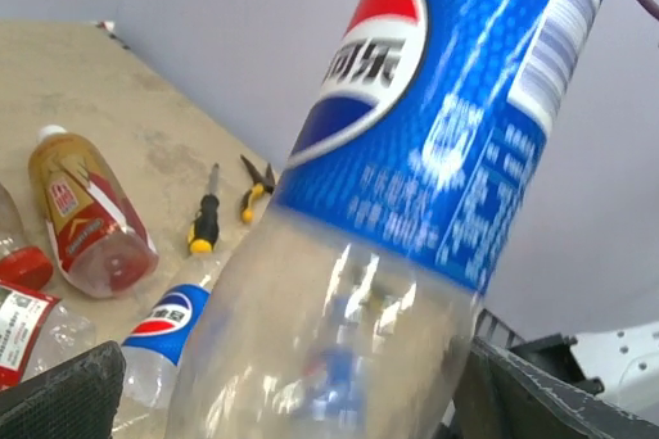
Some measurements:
Prompt: If a robot used the yellow-and-black screwdriver located at (204,226)'s position as its estimate of where the cap located at (22,268) is, which way would that estimate be off in the image, right or left?
Response: right

Prompt: From the camera's angle, does the yellow-and-black screwdriver located at (204,226) head right if it's pushed away from the cap located at (22,268)?
Response: yes

